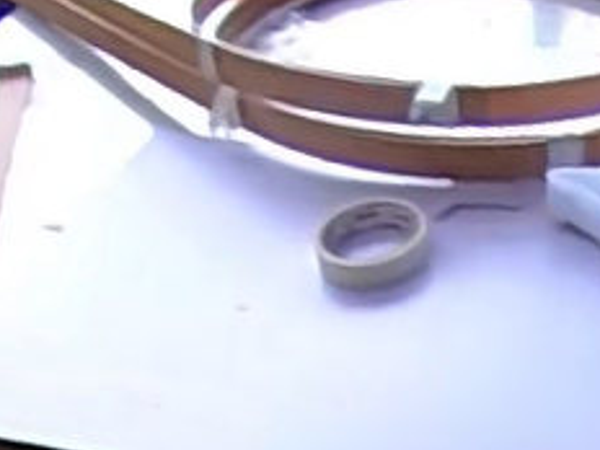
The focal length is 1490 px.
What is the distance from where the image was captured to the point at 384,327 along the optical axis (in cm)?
112.7

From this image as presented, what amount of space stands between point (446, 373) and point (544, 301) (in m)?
0.096

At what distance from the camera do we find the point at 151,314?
1.195 m

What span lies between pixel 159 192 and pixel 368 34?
1.049 feet

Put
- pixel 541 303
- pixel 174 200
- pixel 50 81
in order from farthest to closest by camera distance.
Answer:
pixel 50 81, pixel 174 200, pixel 541 303

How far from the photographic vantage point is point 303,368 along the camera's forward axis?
3.677 feet

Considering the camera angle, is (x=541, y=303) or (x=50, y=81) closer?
(x=541, y=303)

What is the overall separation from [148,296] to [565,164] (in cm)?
35.0

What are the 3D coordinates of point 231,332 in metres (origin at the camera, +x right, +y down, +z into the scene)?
(-0.053, 0.083, 1.171)

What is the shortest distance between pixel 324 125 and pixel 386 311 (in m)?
0.198

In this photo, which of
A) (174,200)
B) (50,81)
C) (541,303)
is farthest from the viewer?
(50,81)

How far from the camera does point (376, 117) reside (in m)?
1.212

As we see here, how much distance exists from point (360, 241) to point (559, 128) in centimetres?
18.4

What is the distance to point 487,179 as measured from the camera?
3.938ft

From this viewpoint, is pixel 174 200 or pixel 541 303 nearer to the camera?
pixel 541 303

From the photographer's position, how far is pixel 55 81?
149.2 cm

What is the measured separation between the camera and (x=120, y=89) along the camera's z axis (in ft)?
4.933

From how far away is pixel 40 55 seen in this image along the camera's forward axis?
151.9 cm

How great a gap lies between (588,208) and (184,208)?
0.350 metres

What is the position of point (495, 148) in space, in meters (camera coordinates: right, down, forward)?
(0.157, -0.061, 1.188)

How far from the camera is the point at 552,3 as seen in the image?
1.503m

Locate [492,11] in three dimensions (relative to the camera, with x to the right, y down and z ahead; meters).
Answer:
(0.191, -0.212, 1.465)

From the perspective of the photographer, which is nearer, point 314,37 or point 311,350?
point 311,350
